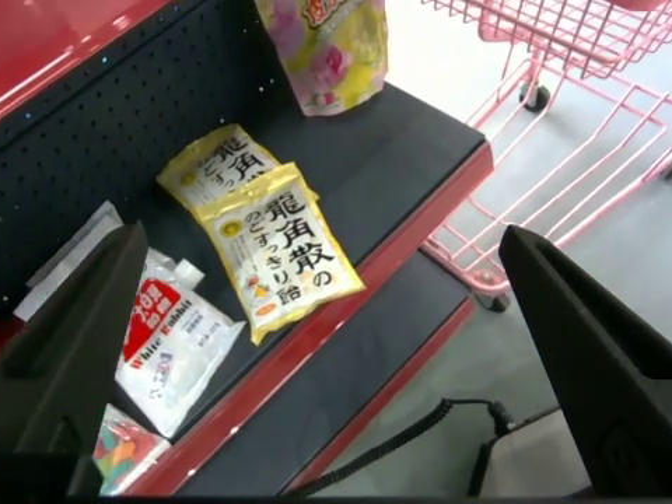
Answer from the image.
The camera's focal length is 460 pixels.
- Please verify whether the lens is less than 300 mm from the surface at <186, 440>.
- no
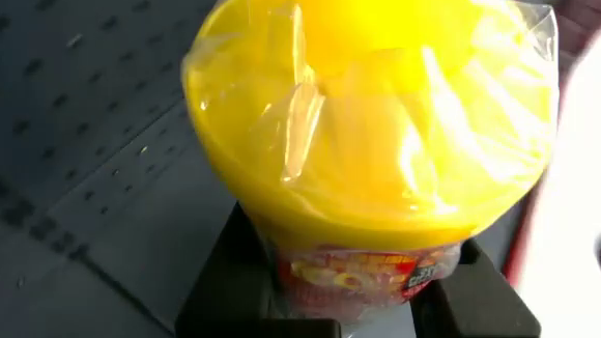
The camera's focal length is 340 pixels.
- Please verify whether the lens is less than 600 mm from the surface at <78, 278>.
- yes
